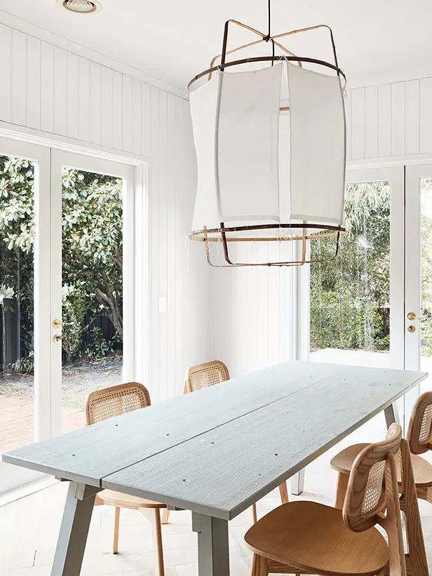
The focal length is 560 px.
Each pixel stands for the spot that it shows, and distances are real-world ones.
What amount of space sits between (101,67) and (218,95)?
6.82ft

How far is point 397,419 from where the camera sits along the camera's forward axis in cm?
281

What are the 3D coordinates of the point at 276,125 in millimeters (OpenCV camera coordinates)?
(195, -521, 1810)

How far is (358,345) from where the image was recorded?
4.25m

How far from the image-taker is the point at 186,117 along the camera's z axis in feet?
14.5

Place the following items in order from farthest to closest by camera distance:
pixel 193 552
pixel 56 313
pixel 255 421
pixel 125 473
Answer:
pixel 56 313 → pixel 193 552 → pixel 255 421 → pixel 125 473

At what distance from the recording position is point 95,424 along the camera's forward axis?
2.06m

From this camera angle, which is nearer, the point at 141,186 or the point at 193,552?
the point at 193,552

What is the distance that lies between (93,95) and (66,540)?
2.73 meters

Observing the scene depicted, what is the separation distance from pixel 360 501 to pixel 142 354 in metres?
2.67

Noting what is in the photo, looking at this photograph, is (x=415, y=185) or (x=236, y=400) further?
(x=415, y=185)

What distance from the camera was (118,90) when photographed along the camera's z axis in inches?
147

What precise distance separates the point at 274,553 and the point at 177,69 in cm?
317

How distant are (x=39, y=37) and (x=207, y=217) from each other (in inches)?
76.1

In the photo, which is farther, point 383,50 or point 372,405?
point 383,50

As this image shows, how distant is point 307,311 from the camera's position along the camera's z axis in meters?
4.44

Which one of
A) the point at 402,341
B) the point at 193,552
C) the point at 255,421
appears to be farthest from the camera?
the point at 402,341

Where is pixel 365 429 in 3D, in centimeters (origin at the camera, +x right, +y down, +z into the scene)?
(111, 105, 421)

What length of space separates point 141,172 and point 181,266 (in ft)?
2.57

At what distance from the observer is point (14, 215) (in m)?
3.21

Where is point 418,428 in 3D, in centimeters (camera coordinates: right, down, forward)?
(81, 56, 224)

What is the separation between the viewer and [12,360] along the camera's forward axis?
3209 millimetres

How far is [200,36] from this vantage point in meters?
3.27
